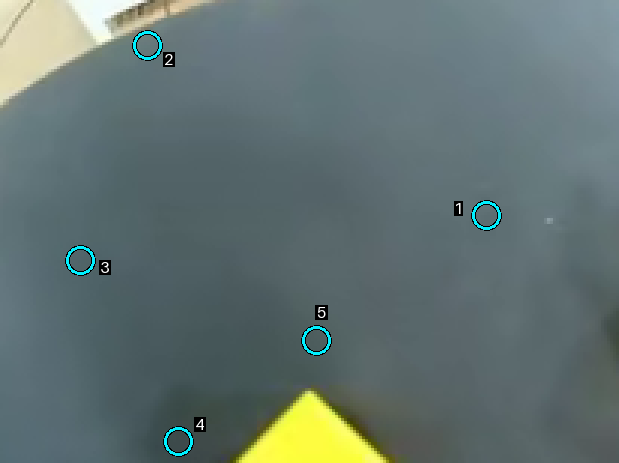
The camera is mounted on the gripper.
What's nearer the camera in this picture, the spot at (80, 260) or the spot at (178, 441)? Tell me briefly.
Closer: the spot at (178, 441)
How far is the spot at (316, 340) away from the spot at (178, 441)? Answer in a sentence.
I get 4.7 cm.
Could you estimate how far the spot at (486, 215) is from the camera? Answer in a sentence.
It's about 12.8 cm away.
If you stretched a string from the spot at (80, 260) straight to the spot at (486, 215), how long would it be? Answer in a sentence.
They're about 12.4 cm apart.
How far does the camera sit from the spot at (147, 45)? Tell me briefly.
Approximately 17.2 cm.
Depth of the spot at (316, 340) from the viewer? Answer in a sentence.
The depth is 11.9 cm.
